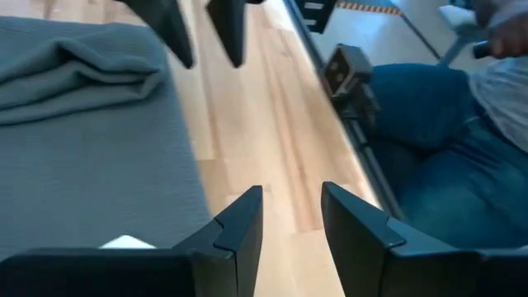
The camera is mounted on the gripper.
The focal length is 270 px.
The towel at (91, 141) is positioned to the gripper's left.
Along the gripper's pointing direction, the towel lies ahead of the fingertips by 3.5 inches.
